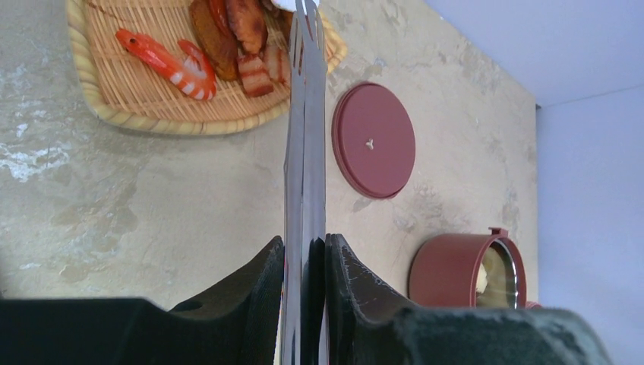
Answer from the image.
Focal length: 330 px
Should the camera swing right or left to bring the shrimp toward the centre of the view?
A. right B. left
B
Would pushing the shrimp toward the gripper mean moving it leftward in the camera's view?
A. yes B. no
B
